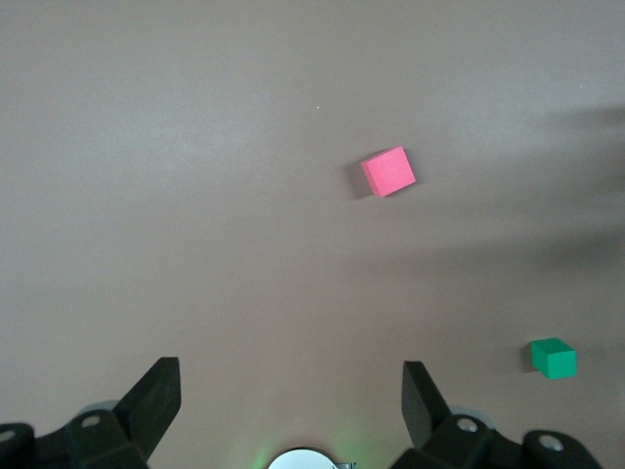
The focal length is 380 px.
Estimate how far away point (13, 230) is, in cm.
64.1
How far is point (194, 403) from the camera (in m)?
0.711
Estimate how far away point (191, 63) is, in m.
0.597
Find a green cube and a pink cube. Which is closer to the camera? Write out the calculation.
Green cube: at (554, 359), depth ≈ 65.5 cm
Pink cube: at (389, 173), depth ≈ 57.7 cm
Depths: 57.7 < 65.5
Answer: pink cube
